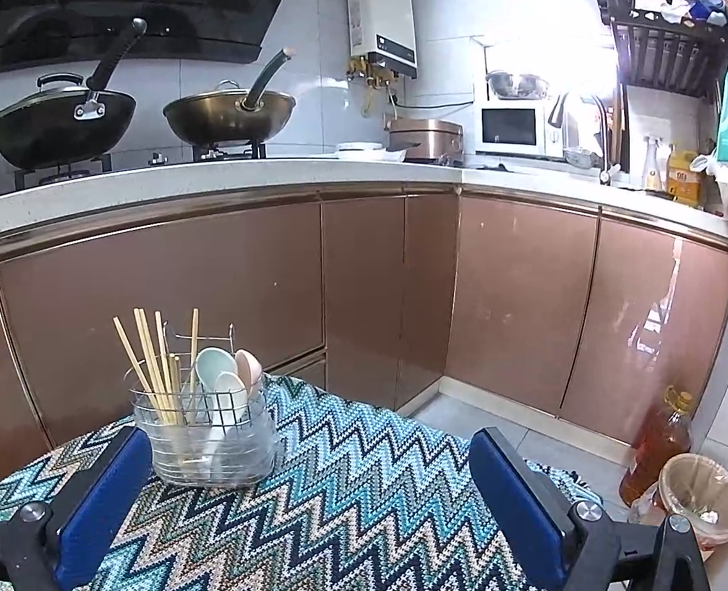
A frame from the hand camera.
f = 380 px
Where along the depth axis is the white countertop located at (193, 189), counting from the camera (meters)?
0.498 m

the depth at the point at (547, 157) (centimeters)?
137.7 cm

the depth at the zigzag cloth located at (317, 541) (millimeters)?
302 mm

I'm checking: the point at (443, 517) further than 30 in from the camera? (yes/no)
No

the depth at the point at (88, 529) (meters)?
0.059 m

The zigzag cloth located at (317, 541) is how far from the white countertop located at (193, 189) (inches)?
19.0 in

